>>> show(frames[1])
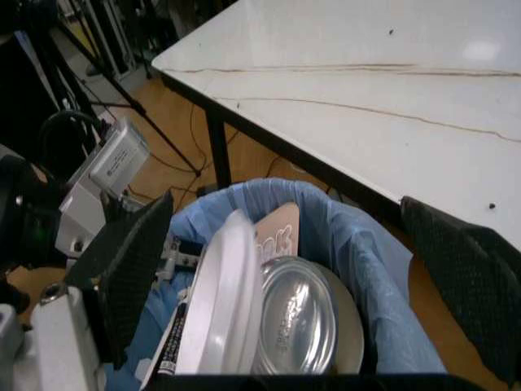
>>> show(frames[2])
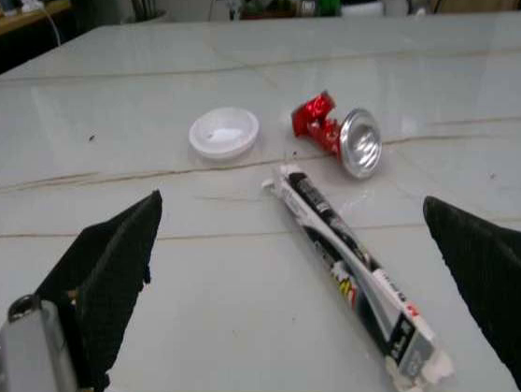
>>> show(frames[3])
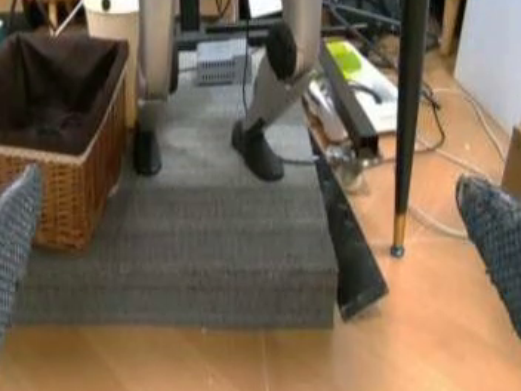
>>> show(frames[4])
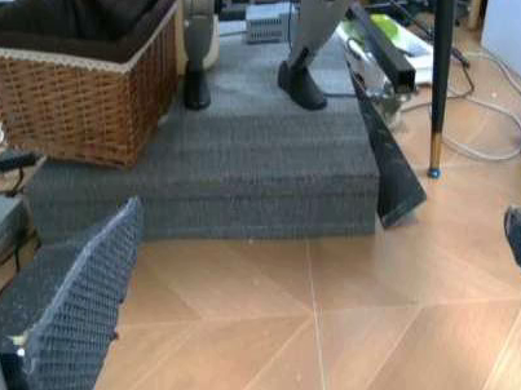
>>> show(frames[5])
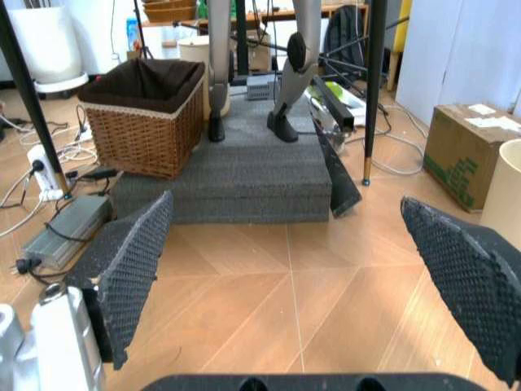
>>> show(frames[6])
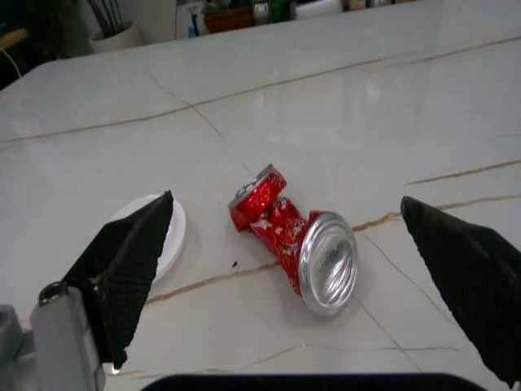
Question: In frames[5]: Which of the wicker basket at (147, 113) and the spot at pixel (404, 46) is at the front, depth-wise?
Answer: The wicker basket at (147, 113)

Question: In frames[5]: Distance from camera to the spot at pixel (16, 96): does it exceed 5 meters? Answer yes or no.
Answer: No

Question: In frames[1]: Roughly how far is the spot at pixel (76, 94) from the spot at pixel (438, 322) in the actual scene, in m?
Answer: 1.449 meters

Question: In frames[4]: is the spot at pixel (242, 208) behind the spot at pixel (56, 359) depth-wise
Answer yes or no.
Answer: Yes

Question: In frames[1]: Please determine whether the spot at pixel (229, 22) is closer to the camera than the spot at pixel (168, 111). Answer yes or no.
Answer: Yes

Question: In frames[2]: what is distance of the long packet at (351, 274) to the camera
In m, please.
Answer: 0.221 meters

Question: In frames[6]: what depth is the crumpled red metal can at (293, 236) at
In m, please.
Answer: 0.218 meters

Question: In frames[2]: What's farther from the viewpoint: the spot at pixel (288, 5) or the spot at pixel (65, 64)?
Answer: The spot at pixel (288, 5)

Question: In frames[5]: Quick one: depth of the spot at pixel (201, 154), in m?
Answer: 1.049 meters

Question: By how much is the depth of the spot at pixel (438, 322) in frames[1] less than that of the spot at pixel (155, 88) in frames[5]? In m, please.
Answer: 0.316 meters

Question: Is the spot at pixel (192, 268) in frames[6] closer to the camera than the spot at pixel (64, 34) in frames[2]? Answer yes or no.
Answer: Yes

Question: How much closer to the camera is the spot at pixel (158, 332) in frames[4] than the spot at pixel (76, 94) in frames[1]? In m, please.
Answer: 0.241 meters

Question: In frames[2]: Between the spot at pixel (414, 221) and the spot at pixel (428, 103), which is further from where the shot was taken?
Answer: The spot at pixel (428, 103)

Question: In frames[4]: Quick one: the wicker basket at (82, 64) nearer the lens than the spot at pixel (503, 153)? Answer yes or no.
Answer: Yes

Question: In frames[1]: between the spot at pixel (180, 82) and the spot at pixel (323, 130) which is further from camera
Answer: The spot at pixel (180, 82)

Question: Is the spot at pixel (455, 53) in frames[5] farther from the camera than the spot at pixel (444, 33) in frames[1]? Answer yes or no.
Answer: Yes

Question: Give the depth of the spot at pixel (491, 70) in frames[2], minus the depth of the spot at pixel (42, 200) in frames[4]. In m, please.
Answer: -0.448 meters

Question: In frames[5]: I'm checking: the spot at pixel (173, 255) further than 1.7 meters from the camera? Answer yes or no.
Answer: No

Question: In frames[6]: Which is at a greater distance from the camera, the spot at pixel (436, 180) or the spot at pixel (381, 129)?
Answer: The spot at pixel (381, 129)

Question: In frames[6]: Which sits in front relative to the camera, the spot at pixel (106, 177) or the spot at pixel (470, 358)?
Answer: The spot at pixel (470, 358)

